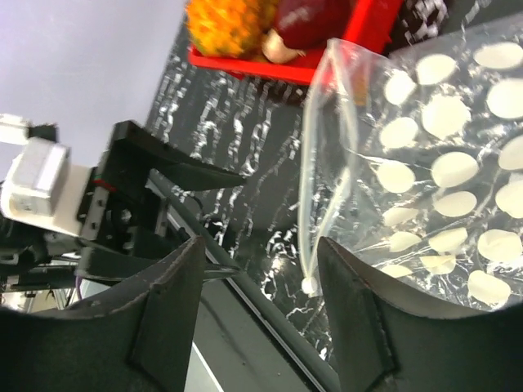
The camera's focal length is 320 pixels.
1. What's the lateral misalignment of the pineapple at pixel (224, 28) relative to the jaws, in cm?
Left 4.7 cm.
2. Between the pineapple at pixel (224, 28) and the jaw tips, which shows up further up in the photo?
The pineapple at pixel (224, 28).
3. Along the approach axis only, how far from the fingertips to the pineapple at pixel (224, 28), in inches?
13.0 in.
